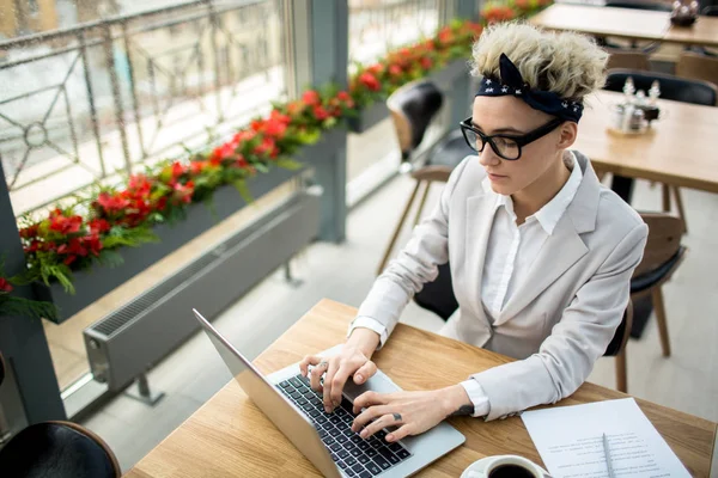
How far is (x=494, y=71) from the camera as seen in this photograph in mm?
1266

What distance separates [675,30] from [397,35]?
1825 mm

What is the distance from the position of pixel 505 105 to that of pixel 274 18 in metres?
2.07

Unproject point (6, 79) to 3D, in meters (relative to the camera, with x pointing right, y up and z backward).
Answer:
(-1.04, 0.47, -1.91)

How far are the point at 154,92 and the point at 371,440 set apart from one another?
186 centimetres

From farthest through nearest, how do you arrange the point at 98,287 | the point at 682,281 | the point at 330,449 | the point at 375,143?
the point at 375,143 > the point at 682,281 > the point at 98,287 > the point at 330,449

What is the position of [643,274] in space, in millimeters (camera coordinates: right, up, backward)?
(946, -117, -2166)

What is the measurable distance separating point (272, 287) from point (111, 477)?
1670 millimetres

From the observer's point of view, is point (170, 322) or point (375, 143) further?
point (375, 143)

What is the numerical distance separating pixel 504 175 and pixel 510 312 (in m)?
0.34

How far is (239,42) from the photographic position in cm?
294

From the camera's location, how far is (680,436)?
1.19m

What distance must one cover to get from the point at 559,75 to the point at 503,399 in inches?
24.5

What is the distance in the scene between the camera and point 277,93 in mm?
3178

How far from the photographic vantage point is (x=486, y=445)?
1.17 meters

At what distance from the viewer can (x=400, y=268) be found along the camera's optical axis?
5.22ft

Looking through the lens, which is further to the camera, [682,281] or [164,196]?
[682,281]

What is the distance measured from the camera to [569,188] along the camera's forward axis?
140 centimetres

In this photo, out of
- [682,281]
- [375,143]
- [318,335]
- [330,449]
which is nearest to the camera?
[330,449]

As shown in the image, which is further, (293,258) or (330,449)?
(293,258)

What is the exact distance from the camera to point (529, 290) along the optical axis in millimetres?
1443

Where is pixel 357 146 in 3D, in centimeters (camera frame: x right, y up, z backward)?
(-1, 63, -445)

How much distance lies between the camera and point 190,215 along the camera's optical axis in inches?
94.7
